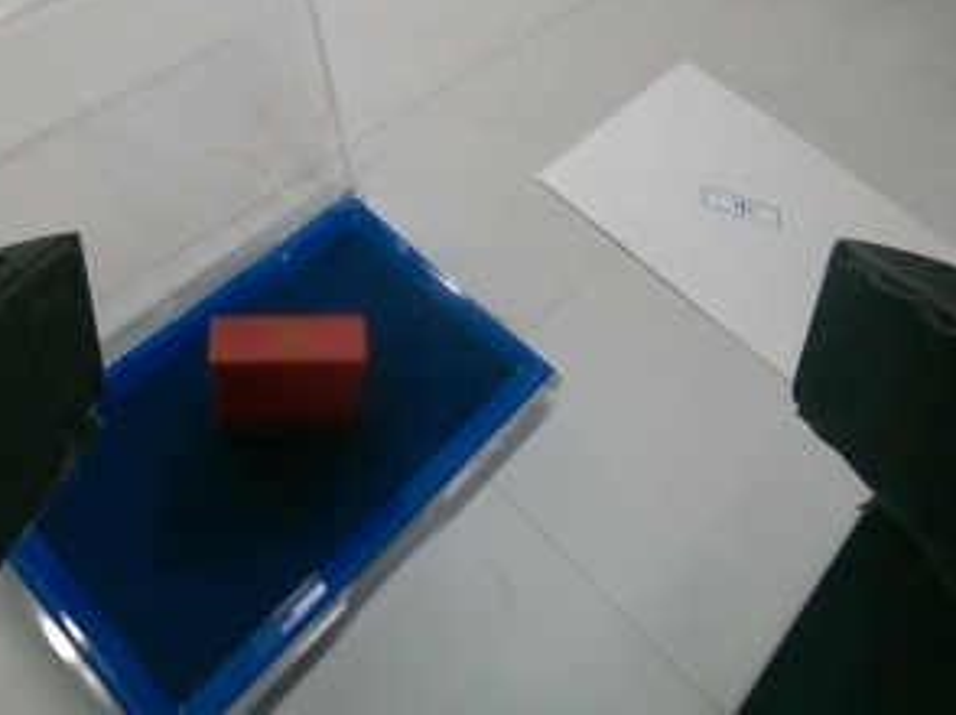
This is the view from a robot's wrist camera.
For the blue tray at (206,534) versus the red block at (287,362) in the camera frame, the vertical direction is down.
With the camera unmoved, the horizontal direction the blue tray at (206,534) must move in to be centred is right.
